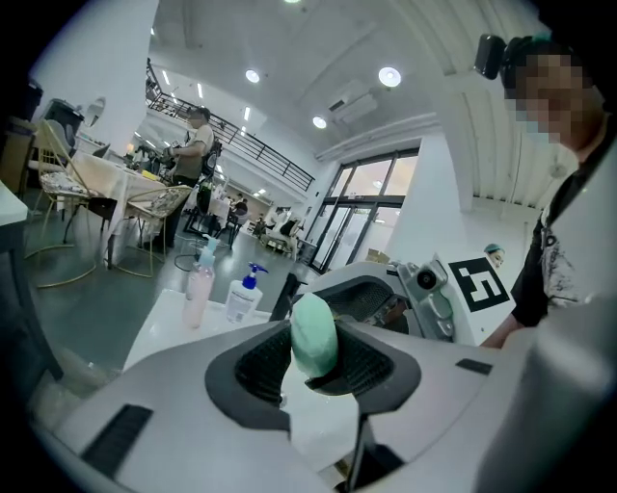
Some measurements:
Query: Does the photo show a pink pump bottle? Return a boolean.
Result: true
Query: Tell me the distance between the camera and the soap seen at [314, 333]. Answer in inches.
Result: about 3.3 inches
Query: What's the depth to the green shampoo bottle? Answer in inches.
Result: not found
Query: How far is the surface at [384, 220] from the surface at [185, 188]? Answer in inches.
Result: about 145.7 inches
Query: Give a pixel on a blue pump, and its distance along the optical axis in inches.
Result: [243, 298], 11.7 inches
